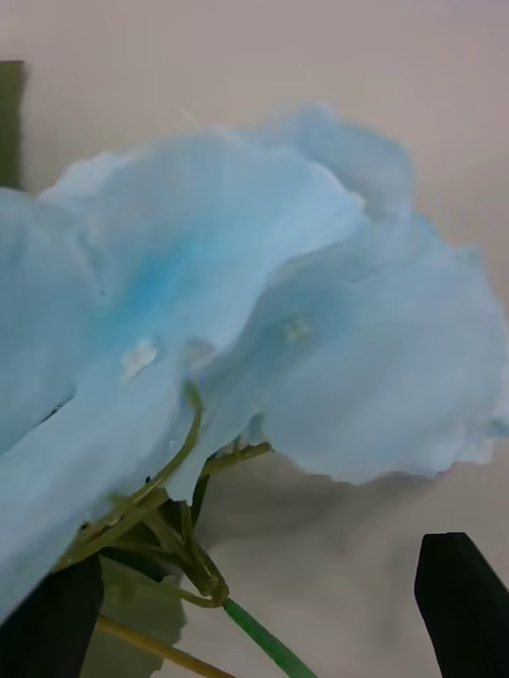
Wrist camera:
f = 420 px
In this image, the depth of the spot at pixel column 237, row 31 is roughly 10.4cm.
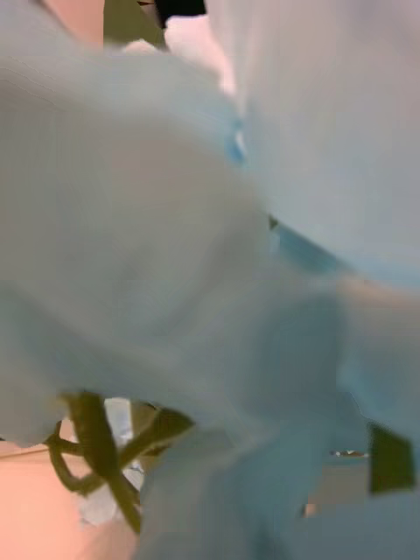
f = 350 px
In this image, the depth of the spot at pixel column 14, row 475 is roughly 41.9cm.
